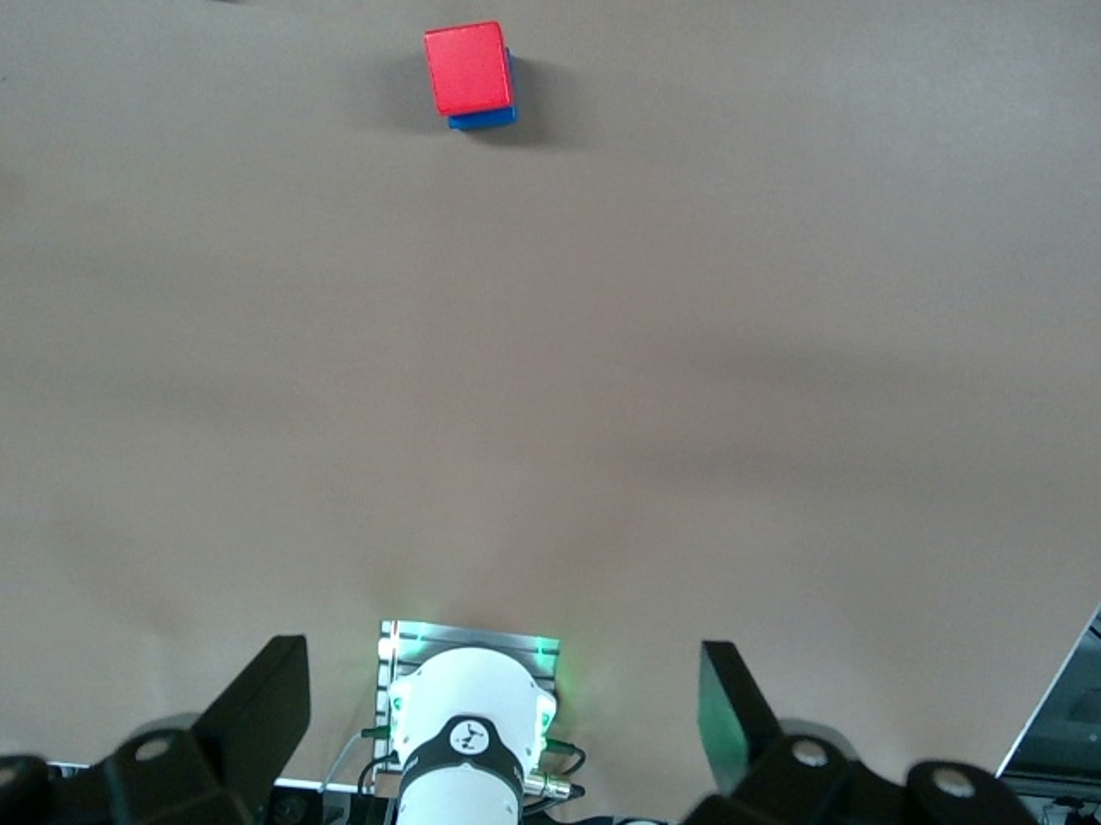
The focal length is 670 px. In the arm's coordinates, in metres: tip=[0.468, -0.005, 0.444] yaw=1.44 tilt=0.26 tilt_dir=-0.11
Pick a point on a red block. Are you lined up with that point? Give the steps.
Red block: at (468, 59)
Spot straight below the gripper: (533, 297)
Gap right in the picture ~ -0.037 m
Gap up in the picture ~ 0.175 m
Picture right, in the arm's axes = (cos(yaw), sin(yaw)) = (cos(1.44), sin(1.44)) = (0.130, 0.991)
Picture up, in the arm's axes = (-sin(yaw), cos(yaw)) = (-0.991, 0.130)
Move = gap right * picture right + gap up * picture up = -0.037 * (0.130, 0.991) + 0.175 * (-0.991, 0.130) = (-0.178, -0.014) m
Goal = tip + move = (0.468, -0.005) + (-0.178, -0.014) = (0.290, -0.019) m
Distance to move = sqrt((-0.178)**2 + (-0.014)**2) = 0.179 m
Lined up (within 0.02 m)? 0.179 >= 0.02, so no
